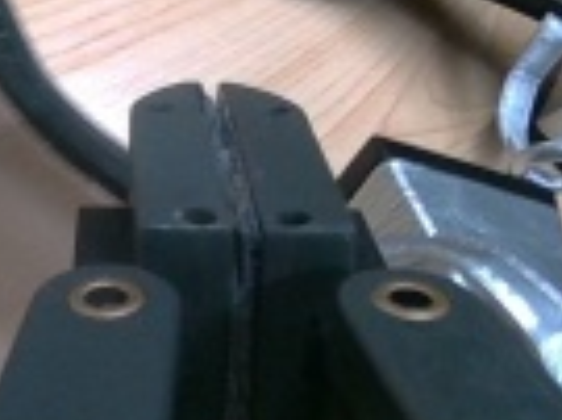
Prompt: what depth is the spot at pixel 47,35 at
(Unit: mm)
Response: 218 millimeters.

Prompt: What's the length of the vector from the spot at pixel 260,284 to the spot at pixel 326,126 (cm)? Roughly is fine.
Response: 17 centimeters.

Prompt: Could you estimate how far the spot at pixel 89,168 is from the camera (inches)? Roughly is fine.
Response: 5 inches.

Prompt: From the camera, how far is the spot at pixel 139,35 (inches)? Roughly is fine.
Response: 9 inches.

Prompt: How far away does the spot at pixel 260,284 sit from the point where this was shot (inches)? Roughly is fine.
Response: 3 inches.

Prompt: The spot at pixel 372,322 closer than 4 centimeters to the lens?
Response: No.

